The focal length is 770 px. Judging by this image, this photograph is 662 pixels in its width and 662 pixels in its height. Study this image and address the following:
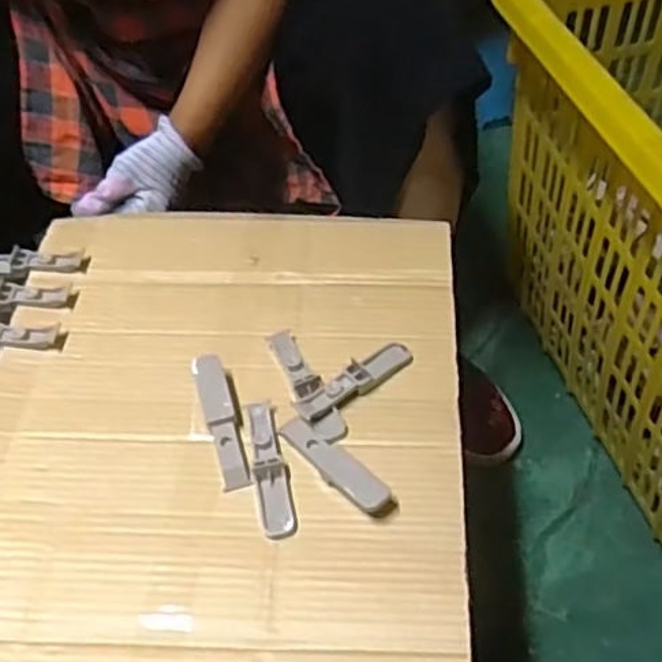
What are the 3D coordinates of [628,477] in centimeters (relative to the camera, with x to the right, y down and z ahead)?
(31.3, 15.4, 79.3)

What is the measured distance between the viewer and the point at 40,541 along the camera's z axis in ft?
1.610

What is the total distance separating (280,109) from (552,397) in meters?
0.456

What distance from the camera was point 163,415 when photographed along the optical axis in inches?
21.48

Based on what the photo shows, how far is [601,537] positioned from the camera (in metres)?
0.787

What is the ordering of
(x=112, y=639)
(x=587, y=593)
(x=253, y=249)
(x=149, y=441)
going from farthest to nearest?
(x=587, y=593) > (x=253, y=249) > (x=149, y=441) > (x=112, y=639)

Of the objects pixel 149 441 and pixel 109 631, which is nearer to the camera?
pixel 109 631

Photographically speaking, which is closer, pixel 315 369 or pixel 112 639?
pixel 112 639

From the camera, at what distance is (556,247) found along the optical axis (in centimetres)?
82.1

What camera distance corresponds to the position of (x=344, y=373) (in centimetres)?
54.7

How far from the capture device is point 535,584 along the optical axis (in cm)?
76.0

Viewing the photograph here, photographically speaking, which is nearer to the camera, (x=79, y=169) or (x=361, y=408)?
(x=361, y=408)

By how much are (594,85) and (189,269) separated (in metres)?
0.354

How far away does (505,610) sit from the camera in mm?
728

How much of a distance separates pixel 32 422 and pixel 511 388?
566mm

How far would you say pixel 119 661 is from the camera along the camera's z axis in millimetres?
438

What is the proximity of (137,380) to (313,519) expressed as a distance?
0.576 feet

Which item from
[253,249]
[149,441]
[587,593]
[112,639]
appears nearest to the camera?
[112,639]

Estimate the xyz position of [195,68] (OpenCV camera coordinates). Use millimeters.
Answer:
(-127, -246, 748)

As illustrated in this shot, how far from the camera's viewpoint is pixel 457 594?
451 millimetres

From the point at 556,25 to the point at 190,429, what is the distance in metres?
0.445

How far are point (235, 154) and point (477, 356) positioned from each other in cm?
37.7

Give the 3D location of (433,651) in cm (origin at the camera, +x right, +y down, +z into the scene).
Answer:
(5.9, 18.3, 42.8)
